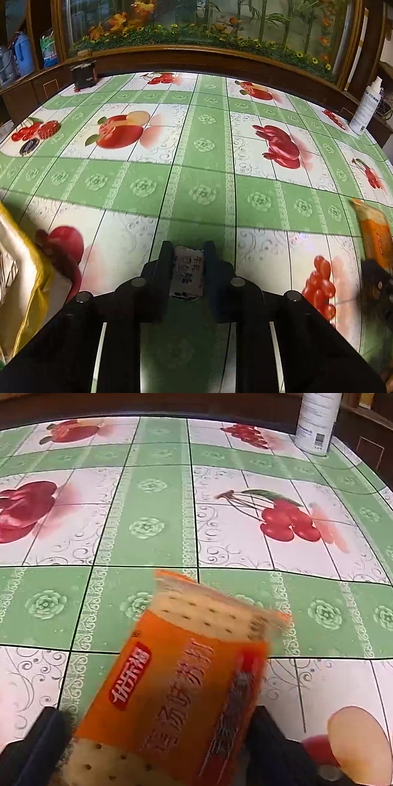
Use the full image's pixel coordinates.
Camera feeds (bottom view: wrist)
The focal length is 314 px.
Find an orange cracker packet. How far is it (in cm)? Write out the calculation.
Location: (170, 702)
Endpoints: (103, 682), (241, 748)
Size in pixels = √((241 − 103)² + (748 − 682)²) = 153 px
True size ≈ 5.4 cm
Depth = focal length × true size / size in pixels = 314 × 5.4 / 153 = 11.1 cm
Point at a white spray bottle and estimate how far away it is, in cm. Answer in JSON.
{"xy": [320, 401], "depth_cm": 24.2}
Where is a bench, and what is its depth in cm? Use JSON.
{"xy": [144, 524], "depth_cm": 19.8}
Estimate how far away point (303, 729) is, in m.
0.117
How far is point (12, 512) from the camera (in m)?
0.214
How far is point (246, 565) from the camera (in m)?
0.174
